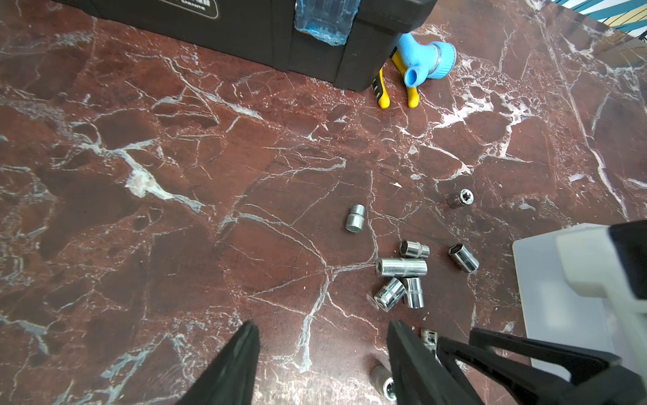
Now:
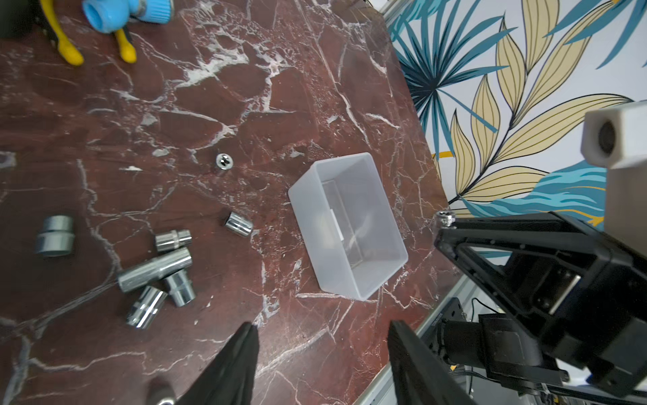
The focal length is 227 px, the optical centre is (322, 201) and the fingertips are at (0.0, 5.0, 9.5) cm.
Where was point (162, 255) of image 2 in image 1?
[408, 259]
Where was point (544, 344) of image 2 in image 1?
out of view
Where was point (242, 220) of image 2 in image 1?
[471, 256]
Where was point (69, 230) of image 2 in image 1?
[363, 216]
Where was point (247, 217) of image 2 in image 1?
[468, 254]
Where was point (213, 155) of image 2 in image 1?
[450, 188]
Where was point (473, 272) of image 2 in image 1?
out of view
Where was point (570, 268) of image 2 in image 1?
out of view
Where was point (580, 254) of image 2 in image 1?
out of view
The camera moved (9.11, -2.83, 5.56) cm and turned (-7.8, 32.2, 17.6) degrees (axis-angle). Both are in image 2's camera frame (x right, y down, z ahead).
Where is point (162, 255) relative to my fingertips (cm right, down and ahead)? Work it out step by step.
Match in image 1: (408, 259)
Lens distortion: small
With the camera's turn undone = (408, 259) rotated by (7.8, -32.2, -17.6) degrees = (285, 217)
Parallax in x = 285 − 162 = 123 px
Pixels from centre = 285 − 322 = -37 px
Depth = (focal length × move right − pixels from centre × move ahead) / parallax = (227 × 9.11 − (-37) × 5.56) / 123 = (2067.97 − (-205.72)) / 123 = 2273.69 / 123 = 18.5 cm
Right of the camera ≈ -13.0 cm
Down from the camera ≈ 4.1 cm
Offset = (right, down, depth) − fingertips = (-13.0, 4.1, 18.5) − (0.0, 5.0, 9.5) = (-13.0, -0.9, 9.0) cm
Between the fingers? no
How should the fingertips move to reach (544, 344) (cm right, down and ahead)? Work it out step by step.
Match in image 1: out of view, so can't triangulate
Depth by eye ≈ 14.1 cm
Right of the camera ≈ 13.9 cm
Down from the camera ≈ 8.3 cm
Offset = (right, down, depth) − fingertips = (13.9, 8.3, 14.1) − (0.0, 5.0, 9.5) = (13.9, 3.3, 4.6) cm
Between the fingers? no
